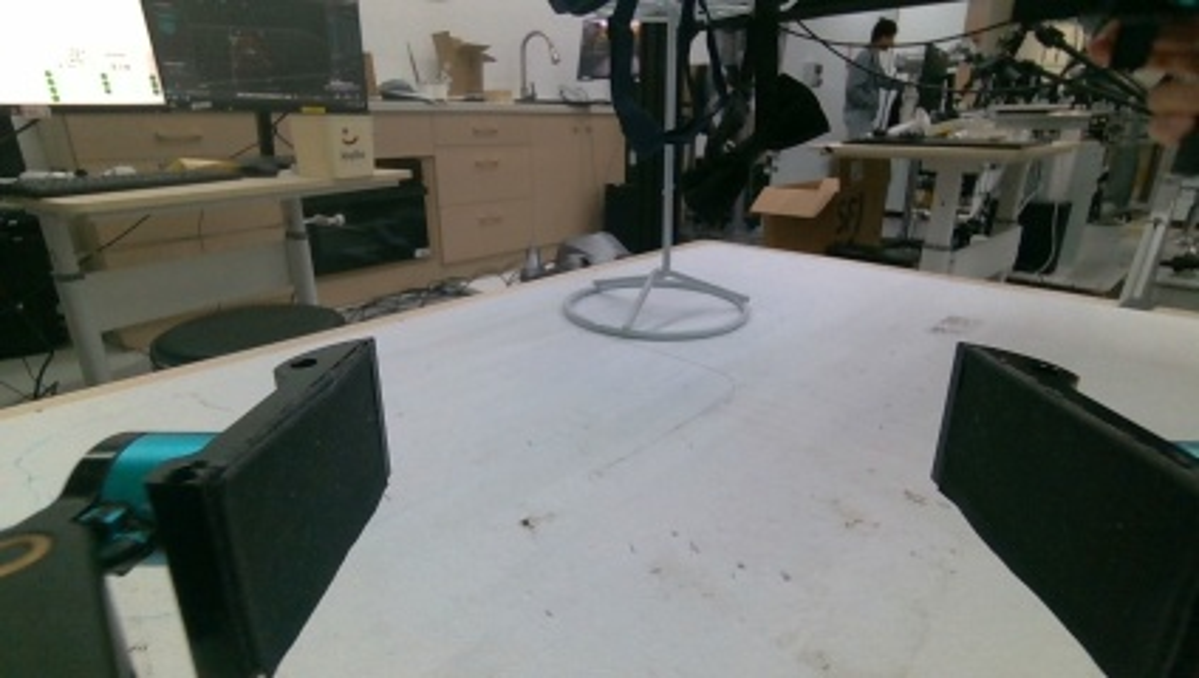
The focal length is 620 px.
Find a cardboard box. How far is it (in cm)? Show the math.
Location: (332, 137)
Endpoints: (295, 146), (371, 146)
Apparent size = 371 - 295 = 76 px
True size ≈ 17.7 cm
Distance from the camera = focal length × true size / apparent size = 620 × 17.7 / 76 = 144.4 cm
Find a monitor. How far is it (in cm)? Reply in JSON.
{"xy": [77, 55], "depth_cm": 132.1}
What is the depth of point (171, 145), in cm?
211.3
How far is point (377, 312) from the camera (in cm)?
257.1
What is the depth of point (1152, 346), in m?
0.39
